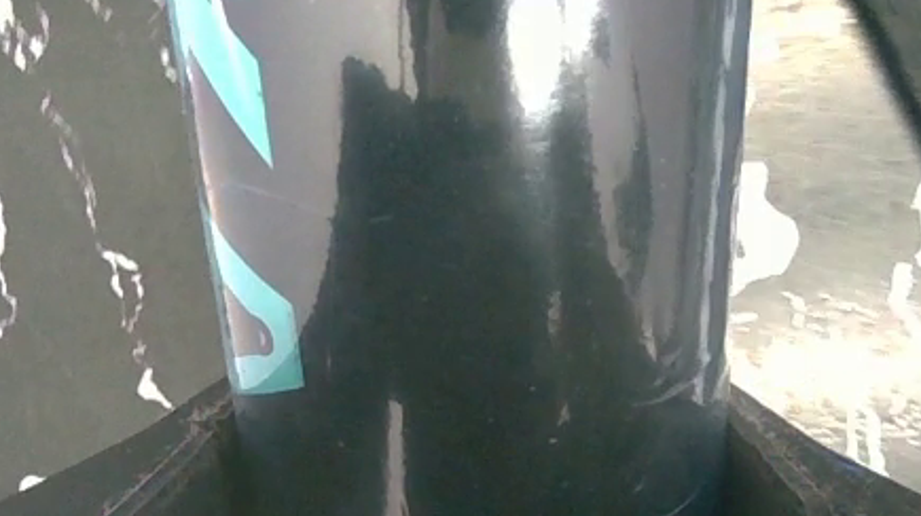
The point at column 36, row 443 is 0.0cm above the table.
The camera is 23.7cm above the table.
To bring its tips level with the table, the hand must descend 9.3cm.
